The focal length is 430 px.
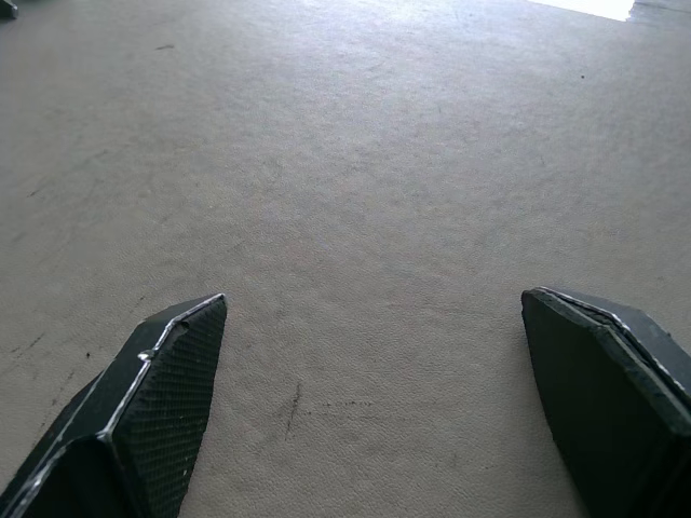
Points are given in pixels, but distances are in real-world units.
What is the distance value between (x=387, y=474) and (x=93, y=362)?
0.069 meters

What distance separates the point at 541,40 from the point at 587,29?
0.030 meters

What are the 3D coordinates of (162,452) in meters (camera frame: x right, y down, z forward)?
(-0.028, 0.031, 0.068)

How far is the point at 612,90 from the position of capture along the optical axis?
172 mm

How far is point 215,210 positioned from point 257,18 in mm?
147

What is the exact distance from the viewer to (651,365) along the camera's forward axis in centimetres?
6.2

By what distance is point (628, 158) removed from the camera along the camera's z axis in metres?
0.142

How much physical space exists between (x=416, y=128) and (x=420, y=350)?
0.088 metres

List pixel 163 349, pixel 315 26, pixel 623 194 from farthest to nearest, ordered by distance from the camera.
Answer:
pixel 315 26 → pixel 623 194 → pixel 163 349

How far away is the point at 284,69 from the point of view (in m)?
0.185

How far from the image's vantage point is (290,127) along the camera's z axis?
0.511 ft

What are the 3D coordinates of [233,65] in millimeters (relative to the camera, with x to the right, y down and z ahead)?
(-47, -87, 189)

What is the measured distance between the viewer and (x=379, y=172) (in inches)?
5.46

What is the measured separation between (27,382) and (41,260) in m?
0.038

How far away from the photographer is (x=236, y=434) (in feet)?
0.291

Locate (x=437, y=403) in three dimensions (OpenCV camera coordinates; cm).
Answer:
(2.1, 3.1, 9.2)

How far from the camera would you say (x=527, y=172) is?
138mm

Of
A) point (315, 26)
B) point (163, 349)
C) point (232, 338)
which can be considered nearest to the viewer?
point (163, 349)

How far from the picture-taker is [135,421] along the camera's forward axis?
0.061m

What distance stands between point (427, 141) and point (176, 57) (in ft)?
0.420

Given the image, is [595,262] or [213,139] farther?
[213,139]

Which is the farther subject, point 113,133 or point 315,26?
point 315,26

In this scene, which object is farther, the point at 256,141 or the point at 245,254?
the point at 256,141
